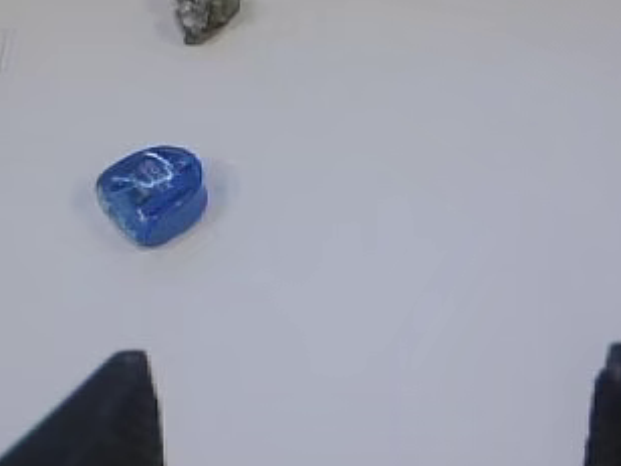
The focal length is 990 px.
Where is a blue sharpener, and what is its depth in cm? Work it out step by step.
Pixel: (150, 194)
Edge pixels: (113, 219), (199, 167)
Size in the image = sqrt((199 - 113)**2 + (219 - 167)**2) = 100 px
Physical size ~ 3.9 cm
Depth = focal length * physical size / size in the image = 990 * 3.9 / 100 = 38.6 cm
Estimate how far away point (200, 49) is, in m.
0.465
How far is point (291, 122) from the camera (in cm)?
43.7
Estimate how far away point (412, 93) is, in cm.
45.1
